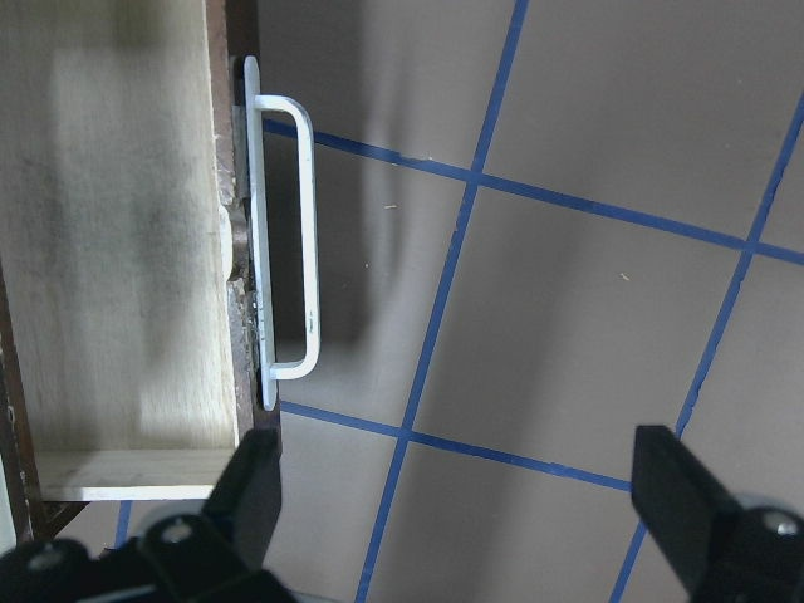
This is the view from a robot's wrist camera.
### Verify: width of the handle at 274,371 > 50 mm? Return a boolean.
false

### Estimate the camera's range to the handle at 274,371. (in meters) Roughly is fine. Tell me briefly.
Relative to the camera, the handle at 274,371 sits at a depth of 0.35 m.

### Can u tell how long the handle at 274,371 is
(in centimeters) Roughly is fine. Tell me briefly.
In real life, the handle at 274,371 is about 16 cm long.

